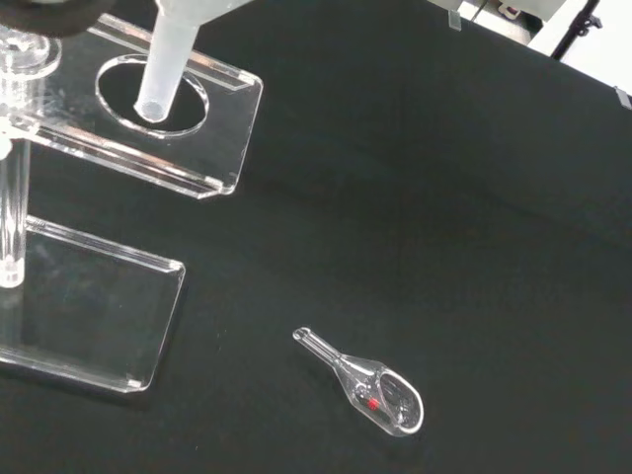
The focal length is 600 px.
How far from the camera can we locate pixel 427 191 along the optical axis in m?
0.589

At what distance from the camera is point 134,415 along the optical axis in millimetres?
361

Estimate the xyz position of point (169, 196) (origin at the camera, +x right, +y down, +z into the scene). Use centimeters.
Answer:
(-11.4, -3.2, 46.3)

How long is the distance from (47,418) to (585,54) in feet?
3.795

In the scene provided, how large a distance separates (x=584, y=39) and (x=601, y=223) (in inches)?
25.27

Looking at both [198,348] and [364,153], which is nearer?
[198,348]

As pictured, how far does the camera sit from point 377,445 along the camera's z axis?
0.413 meters

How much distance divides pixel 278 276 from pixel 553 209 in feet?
1.145

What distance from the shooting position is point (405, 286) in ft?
1.660

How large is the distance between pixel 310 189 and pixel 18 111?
317 mm

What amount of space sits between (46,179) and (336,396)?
0.836 feet

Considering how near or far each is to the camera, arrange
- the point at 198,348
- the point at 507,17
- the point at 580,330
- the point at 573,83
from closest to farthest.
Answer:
the point at 198,348
the point at 580,330
the point at 573,83
the point at 507,17

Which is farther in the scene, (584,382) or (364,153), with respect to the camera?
(364,153)

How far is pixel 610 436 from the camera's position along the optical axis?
0.502m

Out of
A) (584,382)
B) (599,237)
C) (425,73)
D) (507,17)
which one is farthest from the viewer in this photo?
(507,17)

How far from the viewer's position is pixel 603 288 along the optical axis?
0.612 metres

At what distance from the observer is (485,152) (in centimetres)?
66.6

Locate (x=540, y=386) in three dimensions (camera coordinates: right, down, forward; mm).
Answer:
(183, 123, 502)

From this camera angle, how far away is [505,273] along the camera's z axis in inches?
22.24

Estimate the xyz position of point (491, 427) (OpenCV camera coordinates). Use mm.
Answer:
(130, 143, 459)

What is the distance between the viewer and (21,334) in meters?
0.362

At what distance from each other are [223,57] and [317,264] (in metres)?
0.236
